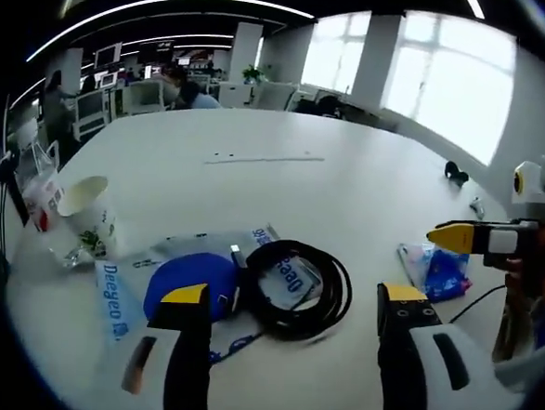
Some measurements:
Question: Pixel (264, 332) is how far from the blue disc seen at (186, 270)?
Answer: around 9.5 cm

Question: What depth would a depth sensor at the camera report for the white bench seen at (251, 189)?
Answer: around 32.7 cm

